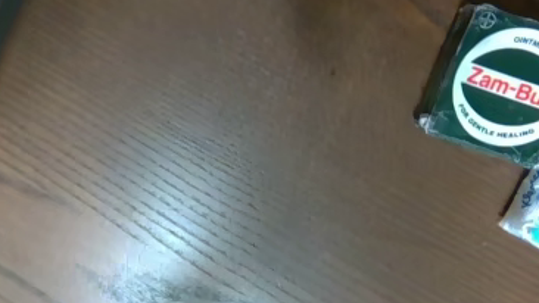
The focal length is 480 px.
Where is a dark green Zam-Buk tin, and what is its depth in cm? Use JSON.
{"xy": [513, 72], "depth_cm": 22.6}
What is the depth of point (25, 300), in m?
0.325
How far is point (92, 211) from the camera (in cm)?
30.2
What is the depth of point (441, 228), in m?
0.275
